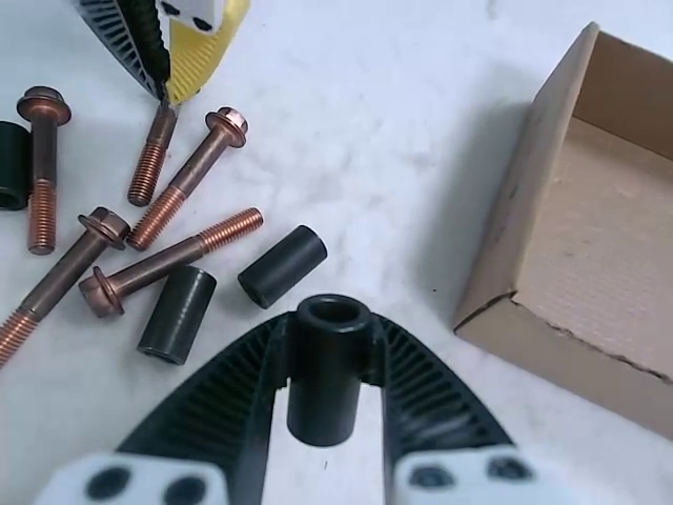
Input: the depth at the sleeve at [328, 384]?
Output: 5 inches
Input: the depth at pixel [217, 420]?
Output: 4 inches
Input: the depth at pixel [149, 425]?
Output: 3 inches
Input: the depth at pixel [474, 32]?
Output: 11 inches
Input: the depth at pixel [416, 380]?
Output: 4 inches
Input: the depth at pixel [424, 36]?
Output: 11 inches
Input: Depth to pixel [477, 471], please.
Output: 3 inches
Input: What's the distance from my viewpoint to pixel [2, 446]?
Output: 6 inches
